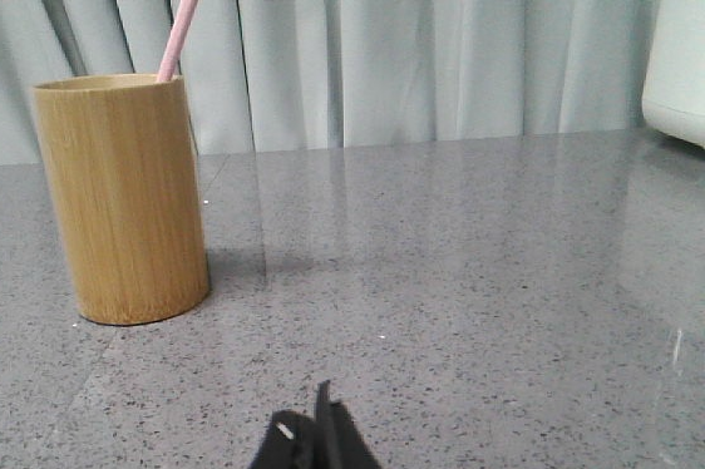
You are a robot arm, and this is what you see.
Prompt: What would a ruler say the bamboo holder is, lengthwise?
Response: 150 mm

Prompt: the bamboo holder how wide
Response: 76 mm

Prompt: How far away does the bamboo holder sit from the point where this was shot?
Response: 311 mm

